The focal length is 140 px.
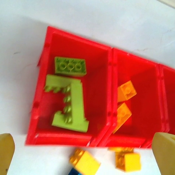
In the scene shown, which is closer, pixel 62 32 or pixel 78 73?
pixel 62 32

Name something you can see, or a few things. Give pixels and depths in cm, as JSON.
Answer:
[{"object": "lime green bricks", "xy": [70, 65], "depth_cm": 28.5}]

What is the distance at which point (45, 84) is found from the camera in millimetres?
240

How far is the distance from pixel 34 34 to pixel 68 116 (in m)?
0.19

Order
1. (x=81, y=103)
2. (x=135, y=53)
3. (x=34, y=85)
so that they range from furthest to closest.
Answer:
(x=135, y=53), (x=34, y=85), (x=81, y=103)

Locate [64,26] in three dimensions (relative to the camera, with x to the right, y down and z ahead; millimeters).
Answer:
(-52, -139, 326)

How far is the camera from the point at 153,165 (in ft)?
1.12

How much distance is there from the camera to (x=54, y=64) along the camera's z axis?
0.900ft

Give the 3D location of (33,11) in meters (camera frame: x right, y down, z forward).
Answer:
(-0.116, -0.162, 0.299)

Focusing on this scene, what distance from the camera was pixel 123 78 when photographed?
35.5cm

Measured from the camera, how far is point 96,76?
0.28 metres

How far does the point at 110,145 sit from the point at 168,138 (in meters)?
0.20

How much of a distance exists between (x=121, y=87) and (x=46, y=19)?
0.22 metres

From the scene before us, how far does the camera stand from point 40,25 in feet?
0.98

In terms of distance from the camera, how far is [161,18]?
1.710 feet

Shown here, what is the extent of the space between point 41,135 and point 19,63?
0.458 feet

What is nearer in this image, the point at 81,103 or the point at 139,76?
the point at 81,103

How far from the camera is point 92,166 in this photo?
0.24 meters
